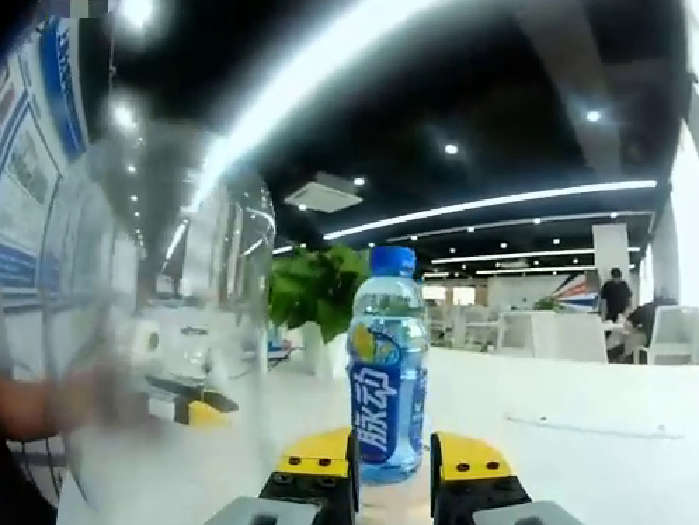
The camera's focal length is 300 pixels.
Prompt: Locate a bottle with one point. Answer in JSON.
Response: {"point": [388, 371]}

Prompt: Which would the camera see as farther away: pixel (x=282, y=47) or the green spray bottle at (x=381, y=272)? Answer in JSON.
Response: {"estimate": null}

Prompt: What's the range from the camera to pixel (x=500, y=369), in cm? Answer in JSON.
Response: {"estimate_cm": 73}

